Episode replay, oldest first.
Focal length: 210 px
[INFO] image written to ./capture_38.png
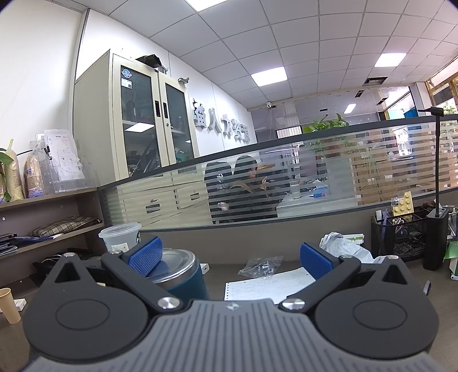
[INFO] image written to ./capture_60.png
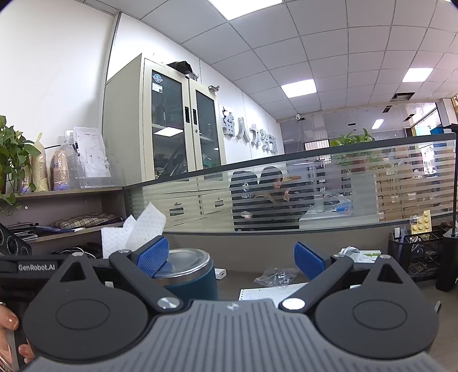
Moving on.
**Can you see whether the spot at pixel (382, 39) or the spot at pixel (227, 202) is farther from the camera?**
The spot at pixel (382, 39).

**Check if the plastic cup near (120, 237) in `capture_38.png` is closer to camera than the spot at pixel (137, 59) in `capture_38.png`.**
Yes.

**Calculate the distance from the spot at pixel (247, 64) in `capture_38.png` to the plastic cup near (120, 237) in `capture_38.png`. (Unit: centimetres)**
294.4 centimetres.

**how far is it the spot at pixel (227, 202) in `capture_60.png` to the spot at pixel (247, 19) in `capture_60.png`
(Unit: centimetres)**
190.9 centimetres.

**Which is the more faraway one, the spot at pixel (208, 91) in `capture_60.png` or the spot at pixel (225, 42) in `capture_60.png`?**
The spot at pixel (225, 42) in `capture_60.png`.

